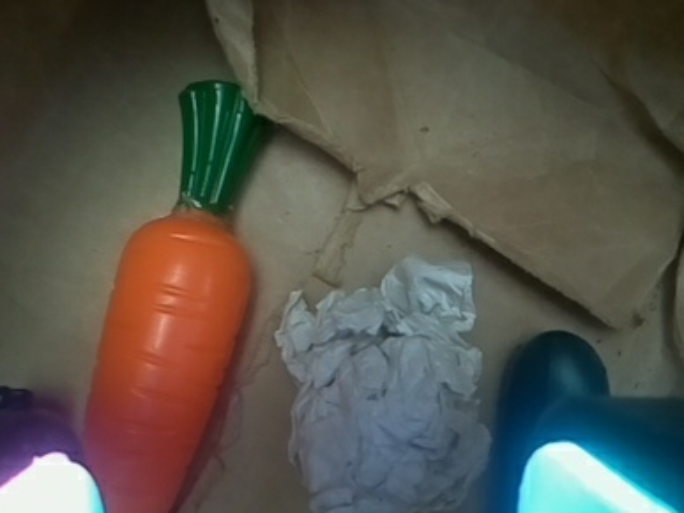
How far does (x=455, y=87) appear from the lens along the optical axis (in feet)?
0.491

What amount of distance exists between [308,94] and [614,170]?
8.1 centimetres

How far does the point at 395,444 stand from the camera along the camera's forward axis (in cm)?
11.2

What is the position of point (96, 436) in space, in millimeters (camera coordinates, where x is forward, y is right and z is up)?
(118, -51, -38)

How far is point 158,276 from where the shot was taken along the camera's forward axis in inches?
4.63

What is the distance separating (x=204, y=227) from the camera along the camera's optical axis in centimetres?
12.5

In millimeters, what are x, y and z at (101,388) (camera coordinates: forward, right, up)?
(118, -50, -28)

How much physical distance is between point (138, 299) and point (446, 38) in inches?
3.91

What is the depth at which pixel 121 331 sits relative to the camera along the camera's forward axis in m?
0.118

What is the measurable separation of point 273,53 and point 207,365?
71mm

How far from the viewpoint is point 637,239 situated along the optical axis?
14.9 cm

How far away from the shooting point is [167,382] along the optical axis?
11.8 cm

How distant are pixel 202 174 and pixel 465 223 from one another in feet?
0.208

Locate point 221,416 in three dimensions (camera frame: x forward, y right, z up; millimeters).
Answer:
(143, -30, -40)

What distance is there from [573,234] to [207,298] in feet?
0.293

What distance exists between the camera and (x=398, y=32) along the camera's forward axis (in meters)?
0.147

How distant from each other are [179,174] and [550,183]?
93mm

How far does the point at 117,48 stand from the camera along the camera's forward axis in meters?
0.137
